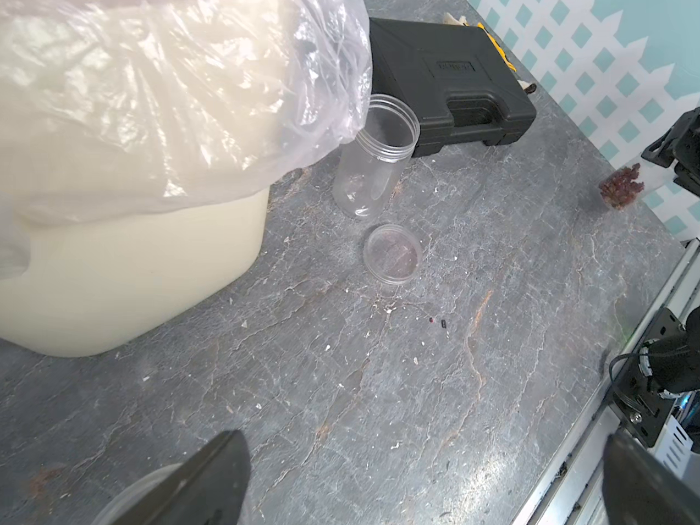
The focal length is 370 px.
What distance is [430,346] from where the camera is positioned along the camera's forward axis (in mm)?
383

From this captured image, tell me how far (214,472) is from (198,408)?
256 mm

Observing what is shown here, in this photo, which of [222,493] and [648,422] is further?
[648,422]

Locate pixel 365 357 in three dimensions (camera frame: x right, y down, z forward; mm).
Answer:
(19, 86, 365)

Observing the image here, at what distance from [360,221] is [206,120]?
29.4cm

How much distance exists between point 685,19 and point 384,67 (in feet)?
1.569

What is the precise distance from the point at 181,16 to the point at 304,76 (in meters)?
0.049

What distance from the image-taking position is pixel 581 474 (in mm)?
356

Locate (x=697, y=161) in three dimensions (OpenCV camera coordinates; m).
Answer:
(0.383, -0.104, 0.337)

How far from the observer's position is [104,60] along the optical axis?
12.2 centimetres

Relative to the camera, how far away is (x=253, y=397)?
0.335m

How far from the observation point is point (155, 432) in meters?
0.315

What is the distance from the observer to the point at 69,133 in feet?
0.408

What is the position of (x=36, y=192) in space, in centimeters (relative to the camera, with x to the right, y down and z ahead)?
(-9.3, -2.1, 13.3)

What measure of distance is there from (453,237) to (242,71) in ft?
1.153

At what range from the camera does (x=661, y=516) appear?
0.204 ft

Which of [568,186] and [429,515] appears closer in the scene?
[429,515]

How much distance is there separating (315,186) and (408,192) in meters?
0.117

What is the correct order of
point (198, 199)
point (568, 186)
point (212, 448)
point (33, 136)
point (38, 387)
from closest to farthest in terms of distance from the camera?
1. point (212, 448)
2. point (33, 136)
3. point (198, 199)
4. point (38, 387)
5. point (568, 186)

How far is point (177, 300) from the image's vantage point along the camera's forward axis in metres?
0.317

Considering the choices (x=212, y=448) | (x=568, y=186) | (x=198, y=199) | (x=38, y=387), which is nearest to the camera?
(x=212, y=448)

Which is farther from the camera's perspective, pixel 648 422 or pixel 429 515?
pixel 648 422

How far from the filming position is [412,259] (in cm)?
42.2
